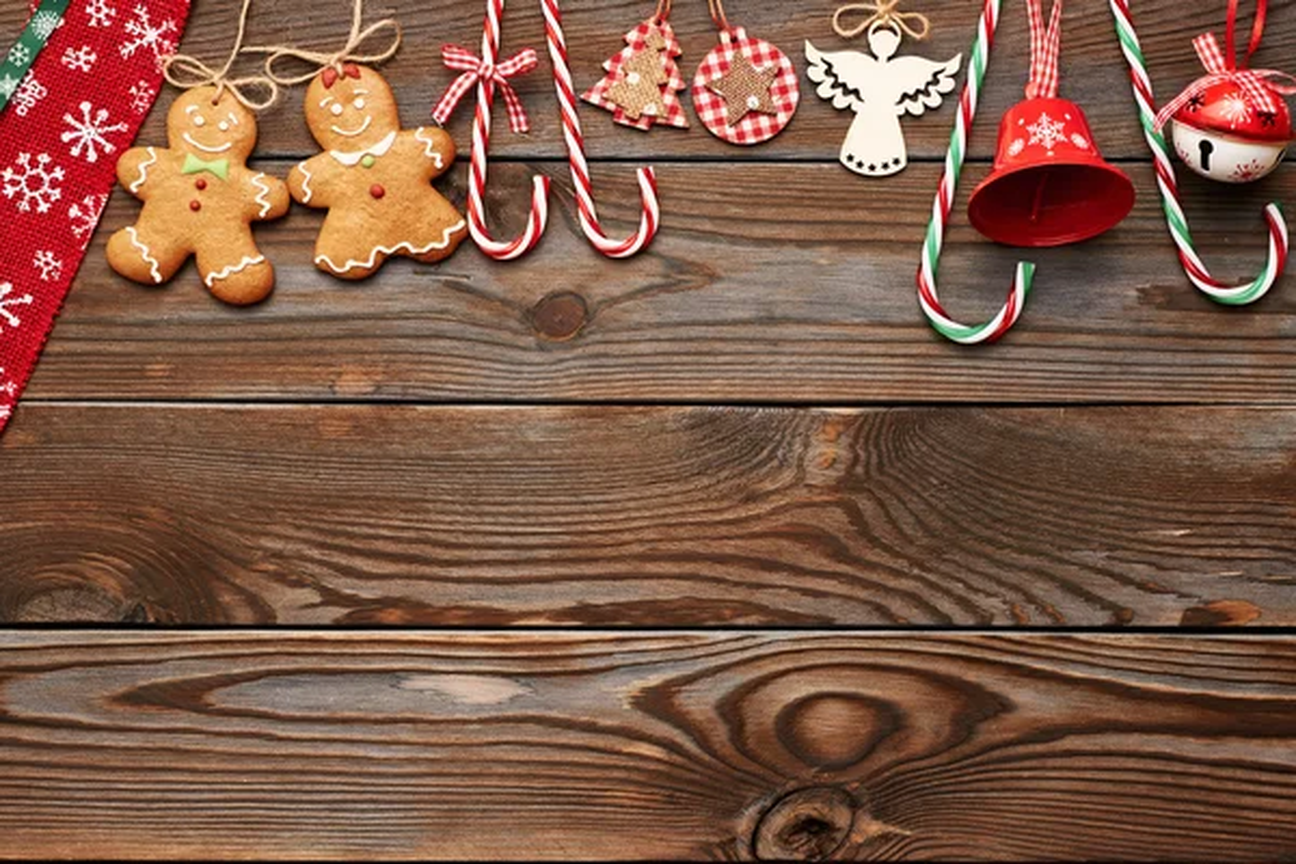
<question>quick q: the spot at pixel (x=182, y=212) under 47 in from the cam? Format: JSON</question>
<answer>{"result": true}</answer>
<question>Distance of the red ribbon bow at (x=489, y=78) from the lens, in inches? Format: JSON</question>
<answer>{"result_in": 35.3}</answer>
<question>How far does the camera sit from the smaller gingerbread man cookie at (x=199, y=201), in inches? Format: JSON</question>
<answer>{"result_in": 34.9}</answer>
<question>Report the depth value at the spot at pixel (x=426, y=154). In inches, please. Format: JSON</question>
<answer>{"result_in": 35.0}</answer>
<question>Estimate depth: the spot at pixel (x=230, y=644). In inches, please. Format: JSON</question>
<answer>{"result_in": 35.1}</answer>
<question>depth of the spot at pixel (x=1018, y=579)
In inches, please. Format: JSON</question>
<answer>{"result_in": 35.0}</answer>
